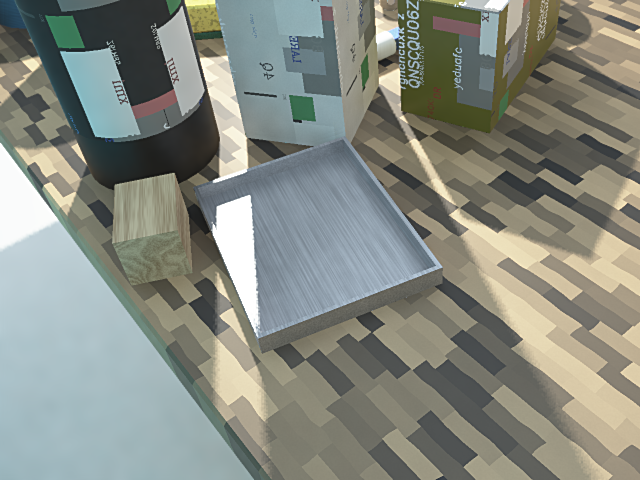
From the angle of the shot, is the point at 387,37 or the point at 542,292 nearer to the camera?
the point at 542,292

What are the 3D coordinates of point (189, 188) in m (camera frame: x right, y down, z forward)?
(-0.081, -0.032, 0.435)

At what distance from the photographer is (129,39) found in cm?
36.8

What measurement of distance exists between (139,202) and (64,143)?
0.455ft

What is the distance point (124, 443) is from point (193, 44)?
85.0 centimetres

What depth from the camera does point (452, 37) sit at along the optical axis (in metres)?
0.408

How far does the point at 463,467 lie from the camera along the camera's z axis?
0.950 ft

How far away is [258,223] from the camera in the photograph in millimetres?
402

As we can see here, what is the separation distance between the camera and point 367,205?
0.403 m

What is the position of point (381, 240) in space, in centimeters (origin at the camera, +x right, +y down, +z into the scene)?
(3.3, 0.0, 38.2)

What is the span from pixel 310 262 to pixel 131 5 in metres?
0.161

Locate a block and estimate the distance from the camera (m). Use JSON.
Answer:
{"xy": [151, 229], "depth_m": 0.363}

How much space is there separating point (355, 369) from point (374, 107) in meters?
0.210

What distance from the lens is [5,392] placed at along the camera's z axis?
47.20 inches

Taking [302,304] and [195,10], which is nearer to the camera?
[302,304]

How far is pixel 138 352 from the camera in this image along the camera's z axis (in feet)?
4.029

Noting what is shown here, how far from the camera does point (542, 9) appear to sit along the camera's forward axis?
455 millimetres

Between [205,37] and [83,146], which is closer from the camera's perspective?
[83,146]
